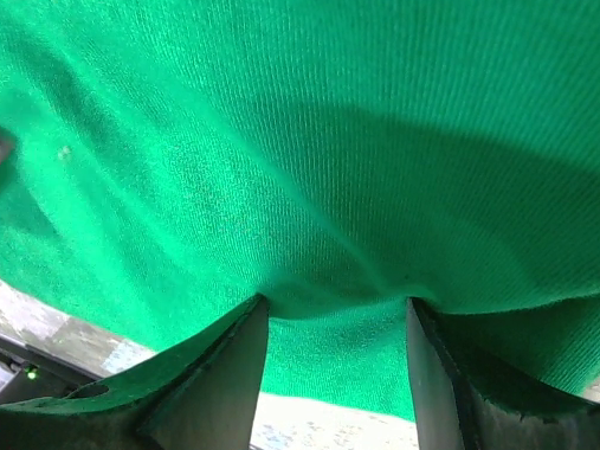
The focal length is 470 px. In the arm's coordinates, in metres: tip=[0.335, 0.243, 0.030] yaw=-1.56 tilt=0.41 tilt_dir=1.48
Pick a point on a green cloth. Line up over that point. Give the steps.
Green cloth: pixel (337, 142)
Where the gripper would land: (334, 305)
Error right in the picture ~ 0.006 m
Error up in the picture ~ 0.067 m
Picture right, in the arm's axes = (cos(yaw), sin(yaw)) = (cos(-1.56), sin(-1.56)) = (0.011, -1.000)
Picture up, in the arm's axes = (-sin(yaw), cos(yaw)) = (1.000, 0.011)
Move = error right * picture right + error up * picture up = 0.006 * (0.011, -1.000) + 0.067 * (1.000, 0.011) = (0.067, -0.005) m
Target = tip + move = (0.335, 0.243) + (0.067, -0.005) = (0.402, 0.238) m
Length of the move = sqrt(0.067**2 + (-0.005)**2) = 0.067 m
Lined up to begin with (within 0.02 m)? 0.067 >= 0.02, so no
